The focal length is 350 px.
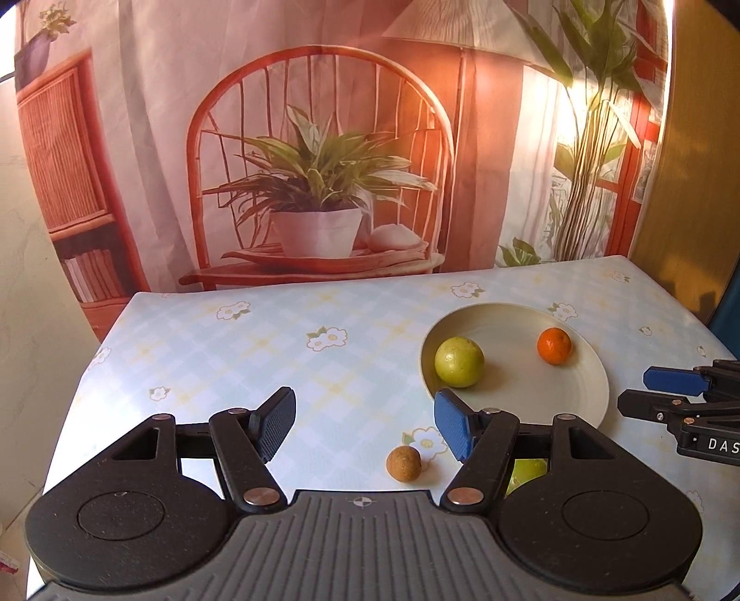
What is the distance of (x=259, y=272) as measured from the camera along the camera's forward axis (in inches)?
22.12

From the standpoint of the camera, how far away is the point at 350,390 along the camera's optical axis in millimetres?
320

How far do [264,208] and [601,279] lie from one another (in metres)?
0.551

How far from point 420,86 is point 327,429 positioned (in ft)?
1.463

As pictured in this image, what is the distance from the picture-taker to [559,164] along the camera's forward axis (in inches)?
19.96

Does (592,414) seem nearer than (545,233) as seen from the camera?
Yes

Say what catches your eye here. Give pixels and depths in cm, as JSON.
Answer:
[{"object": "printed backdrop", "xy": [323, 138], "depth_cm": 44.2}, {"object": "orange tangerine", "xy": [554, 345], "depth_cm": 31.4}, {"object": "table", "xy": [258, 351], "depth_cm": 36.2}, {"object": "green fruit", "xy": [459, 362], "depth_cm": 29.2}, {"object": "small brown fruit", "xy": [403, 464], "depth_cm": 23.3}, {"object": "cream plate", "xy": [583, 397], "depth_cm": 28.5}]

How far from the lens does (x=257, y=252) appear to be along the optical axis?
54.5cm

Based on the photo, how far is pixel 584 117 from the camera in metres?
0.445

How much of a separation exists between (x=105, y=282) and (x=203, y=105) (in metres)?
0.367

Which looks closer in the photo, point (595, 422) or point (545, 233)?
point (595, 422)

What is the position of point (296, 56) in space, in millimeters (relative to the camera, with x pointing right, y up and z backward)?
(-87, 335, -359)

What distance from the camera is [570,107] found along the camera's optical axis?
43.7 cm

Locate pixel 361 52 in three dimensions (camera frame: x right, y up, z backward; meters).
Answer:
(-0.001, 0.343, -0.367)

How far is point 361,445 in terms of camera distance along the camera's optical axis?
0.272 meters

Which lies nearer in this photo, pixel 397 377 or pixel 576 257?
pixel 397 377

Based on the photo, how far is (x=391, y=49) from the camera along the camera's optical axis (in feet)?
1.204

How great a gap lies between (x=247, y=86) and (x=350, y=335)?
1.172 ft
